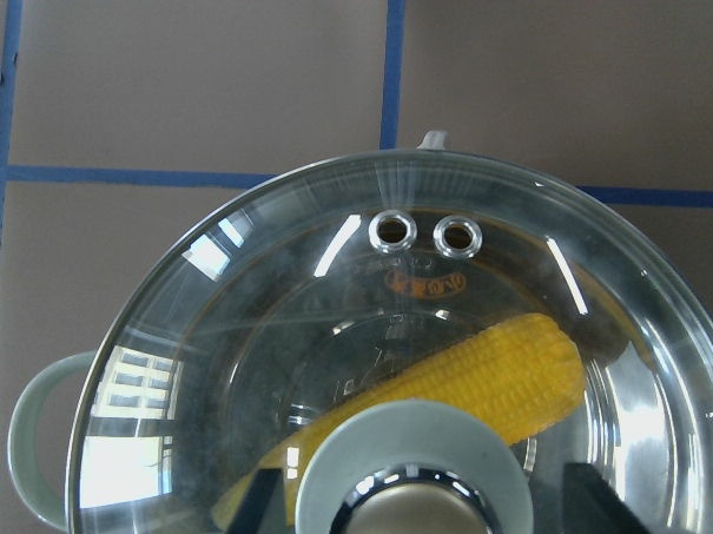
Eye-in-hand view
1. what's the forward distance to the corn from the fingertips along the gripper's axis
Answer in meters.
0.070
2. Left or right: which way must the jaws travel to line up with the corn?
right
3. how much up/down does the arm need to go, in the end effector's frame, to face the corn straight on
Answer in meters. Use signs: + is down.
-0.014
